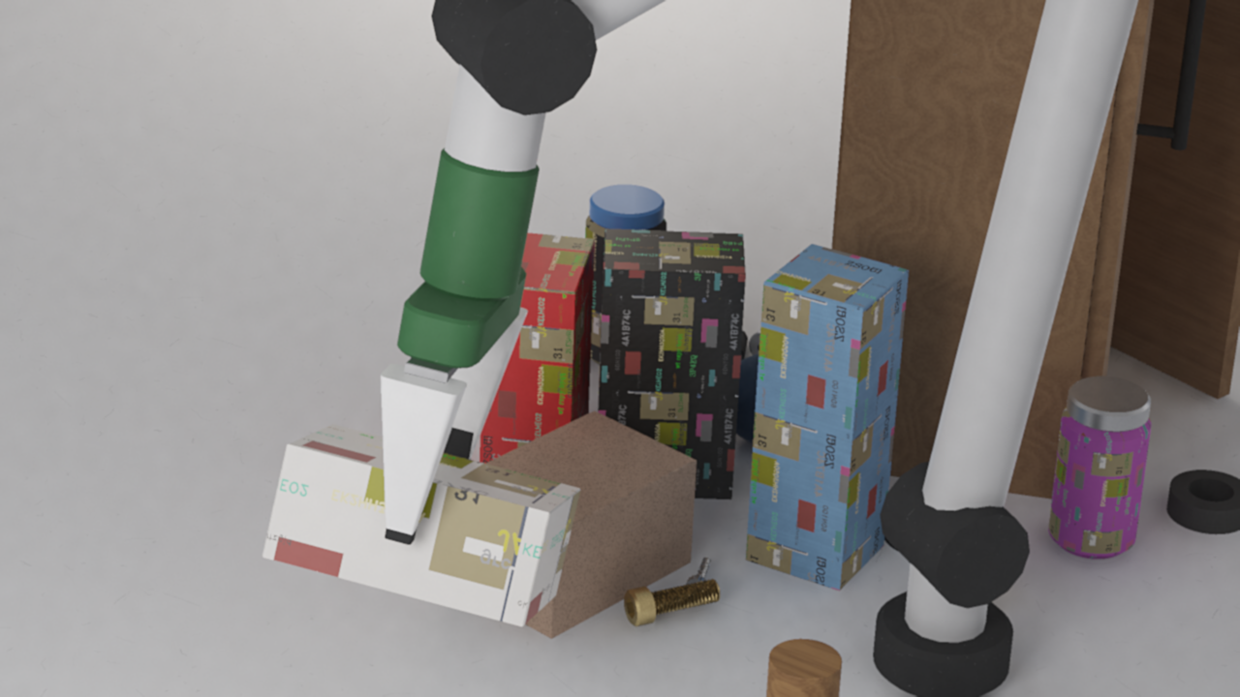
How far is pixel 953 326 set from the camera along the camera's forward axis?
2082mm

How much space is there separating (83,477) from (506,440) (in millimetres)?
299

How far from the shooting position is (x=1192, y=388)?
2.281m

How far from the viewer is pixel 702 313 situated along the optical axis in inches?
80.30

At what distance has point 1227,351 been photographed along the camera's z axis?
7.366 ft

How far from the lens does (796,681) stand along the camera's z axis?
168.1 centimetres

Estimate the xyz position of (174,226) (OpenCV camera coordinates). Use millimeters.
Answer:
(-366, -101, 2469)

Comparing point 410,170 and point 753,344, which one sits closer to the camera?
point 753,344

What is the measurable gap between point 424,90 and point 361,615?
88.1cm

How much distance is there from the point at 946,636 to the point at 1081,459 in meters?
0.197

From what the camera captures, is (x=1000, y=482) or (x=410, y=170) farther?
(x=410, y=170)

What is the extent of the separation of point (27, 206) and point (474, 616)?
0.721m

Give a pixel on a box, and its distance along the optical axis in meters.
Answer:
(675,344), 2.051 meters

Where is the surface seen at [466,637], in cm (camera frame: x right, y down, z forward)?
(-9.9, 18.7, 194.2)

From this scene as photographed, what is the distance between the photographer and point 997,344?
1.806m

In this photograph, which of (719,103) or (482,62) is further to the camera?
(719,103)

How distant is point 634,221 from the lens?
221.4 cm

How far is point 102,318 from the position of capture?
91.30 inches
